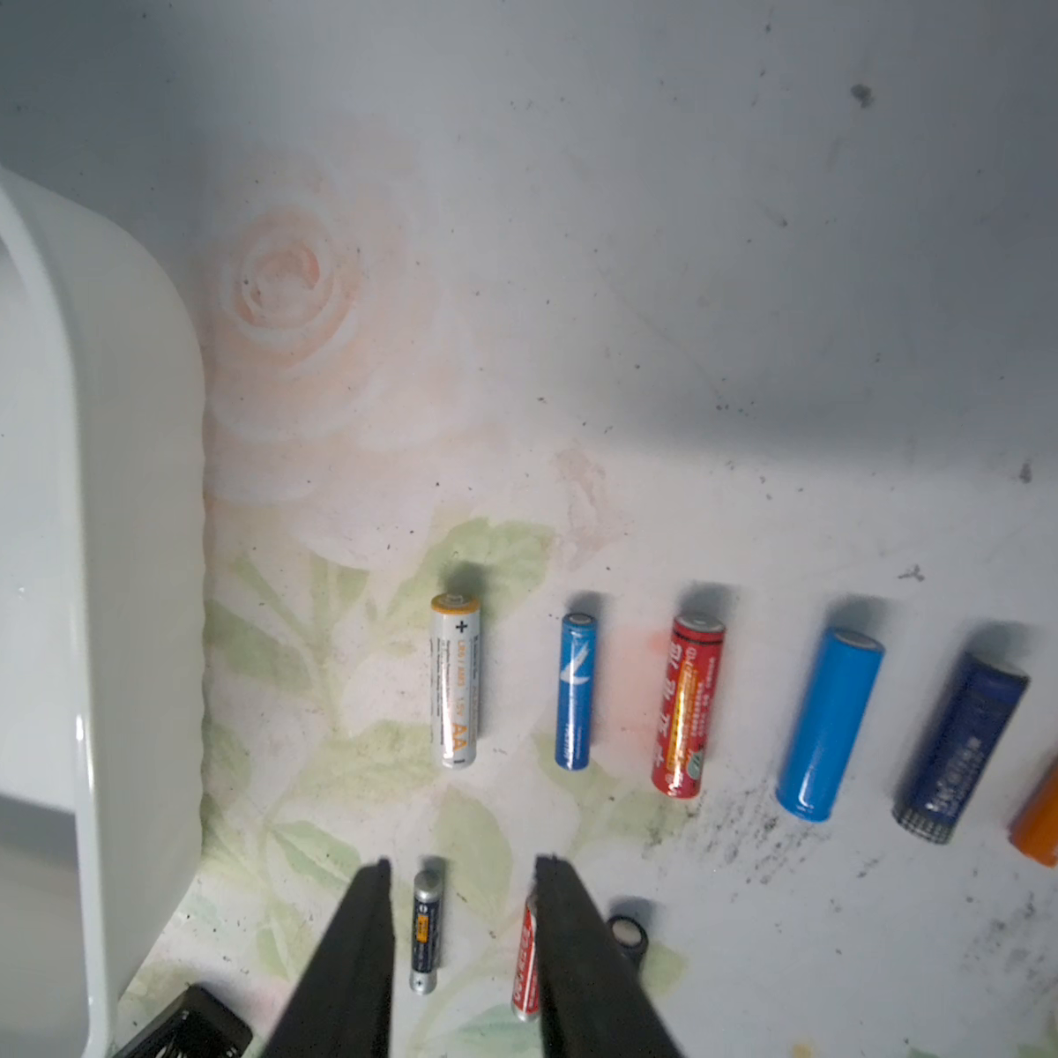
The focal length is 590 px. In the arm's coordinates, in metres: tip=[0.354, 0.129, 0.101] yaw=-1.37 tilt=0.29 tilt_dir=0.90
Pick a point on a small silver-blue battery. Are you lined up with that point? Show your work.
Small silver-blue battery: at (578, 626)
Where the gripper would land: (505, 650)
Gap right in the picture ≈ 0.021 m
Gap up in the picture ≈ 0.011 m
Picture right, in the arm's axes = (cos(yaw), sin(yaw)) = (cos(-1.37), sin(-1.37)) = (0.199, -0.980)
Picture up, in the arm's axes = (-sin(yaw), cos(yaw)) = (0.980, 0.199)
Move = gap right × picture right + gap up × picture up = 0.021 × (0.199, -0.980) + 0.011 × (0.980, 0.199) = (0.015, -0.018) m
New position = tip + move = (0.354, 0.129) + (0.015, -0.018) = (0.369, 0.111) m
Distance to move = √(0.015² + (-0.018)²) = 0.023 m
Lined up (within 0.02 m)? 0.023 ≥ 0.02, so no
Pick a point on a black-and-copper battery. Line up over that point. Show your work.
Black-and-copper battery: at (426, 887)
Where the gripper would land: (505, 650)
Gap right in the picture ≈ -0.025 m
Gap up in the picture ≈ -0.083 m
Picture right, in the arm's axes = (cos(yaw), sin(yaw)) = (cos(-1.37), sin(-1.37)) = (0.199, -0.980)
Picture up, in the arm's axes = (-sin(yaw), cos(yaw)) = (0.980, 0.199)
Move = gap right × picture right + gap up × picture up = -0.025 × (0.199, -0.980) + (-0.083) × (0.980, 0.199) = (-0.086, 0.008) m
New position = tip + move = (0.354, 0.129) + (-0.086, 0.008) = (0.268, 0.137) m
Distance to move = √((-0.086)² + 0.008²) = 0.086 m
Lined up to begin with (within 0.02 m)? 0.086 ≥ 0.02, so no
